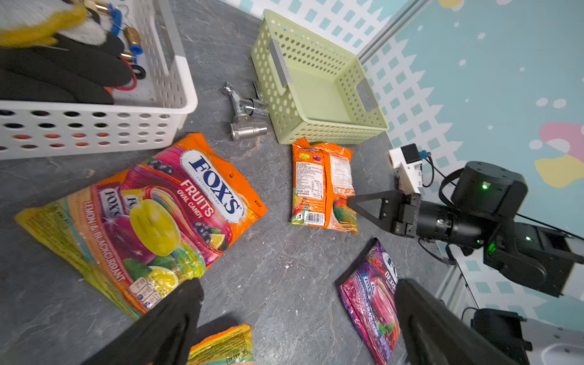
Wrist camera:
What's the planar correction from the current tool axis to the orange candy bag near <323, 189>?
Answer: It's 4.9 centimetres right and 8.8 centimetres down.
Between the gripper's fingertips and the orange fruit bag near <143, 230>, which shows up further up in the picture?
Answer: The orange fruit bag near <143, 230> is further up in the picture.
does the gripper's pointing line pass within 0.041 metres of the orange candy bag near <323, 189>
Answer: No.
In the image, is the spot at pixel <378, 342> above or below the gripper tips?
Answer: The spot at pixel <378, 342> appears below the gripper tips in the image.
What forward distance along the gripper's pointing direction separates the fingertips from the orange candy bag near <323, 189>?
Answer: Roughly 24.1 centimetres ahead of the tips.
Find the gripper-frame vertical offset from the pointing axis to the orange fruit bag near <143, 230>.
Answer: Move the gripper 3.6 centimetres down.
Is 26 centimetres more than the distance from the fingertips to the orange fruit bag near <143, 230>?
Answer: Yes.
